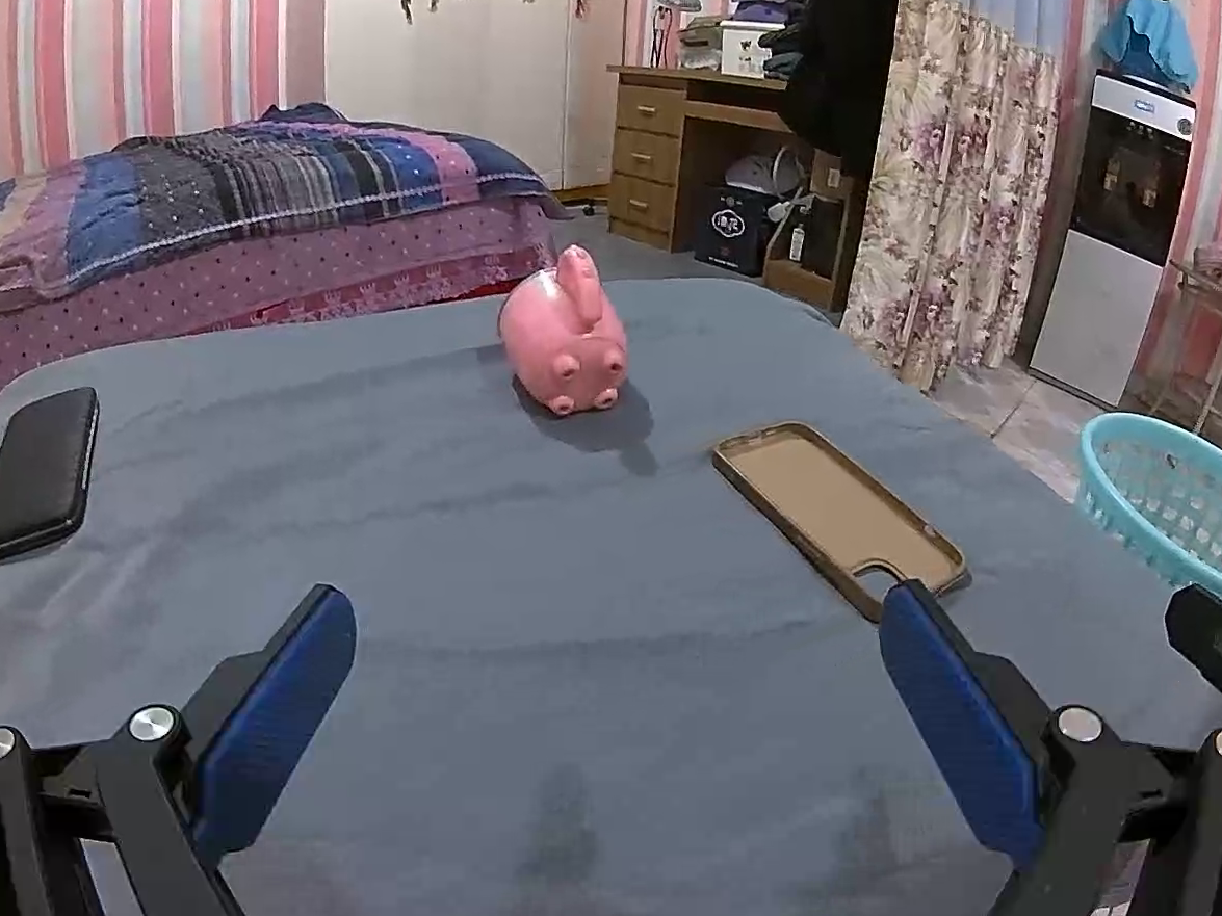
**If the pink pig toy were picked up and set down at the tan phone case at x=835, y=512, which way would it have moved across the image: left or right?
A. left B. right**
B

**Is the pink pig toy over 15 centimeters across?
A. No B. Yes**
A

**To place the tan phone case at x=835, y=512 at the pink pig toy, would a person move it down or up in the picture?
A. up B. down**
A

